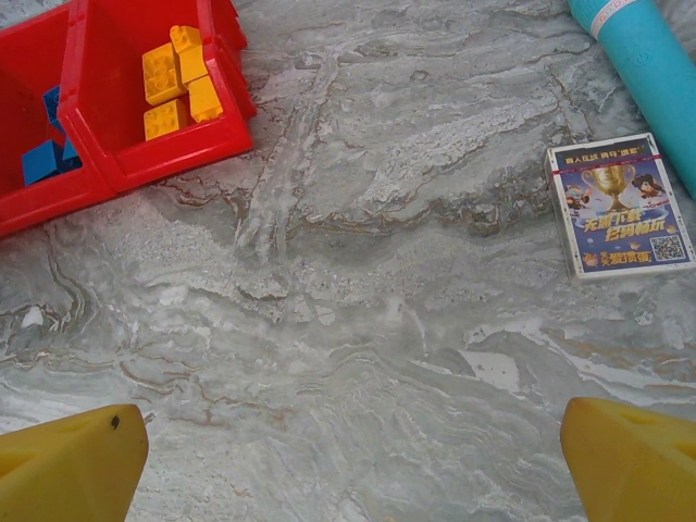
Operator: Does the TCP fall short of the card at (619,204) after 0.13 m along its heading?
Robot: yes
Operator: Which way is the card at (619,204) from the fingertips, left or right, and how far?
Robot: I'd say 157 mm right.
